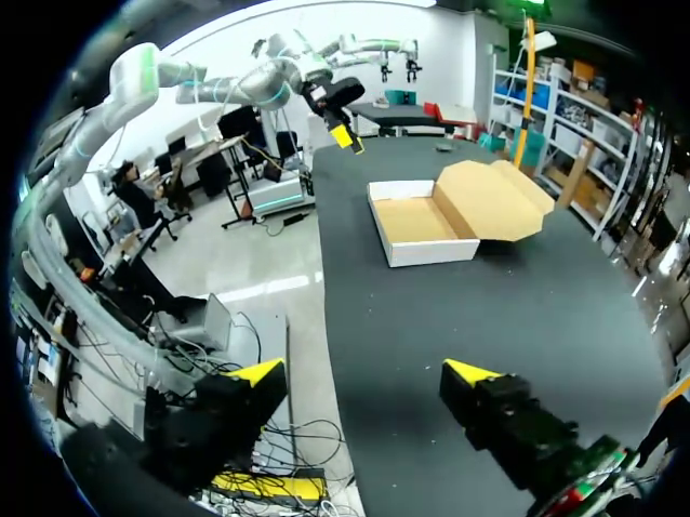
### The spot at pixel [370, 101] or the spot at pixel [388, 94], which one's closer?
spot at pixel [388, 94]

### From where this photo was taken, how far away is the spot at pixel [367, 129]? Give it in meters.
3.03

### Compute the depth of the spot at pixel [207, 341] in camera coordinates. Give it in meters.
0.85

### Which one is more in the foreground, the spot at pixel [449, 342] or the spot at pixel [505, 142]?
spot at pixel [449, 342]

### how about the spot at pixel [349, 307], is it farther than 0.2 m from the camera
yes

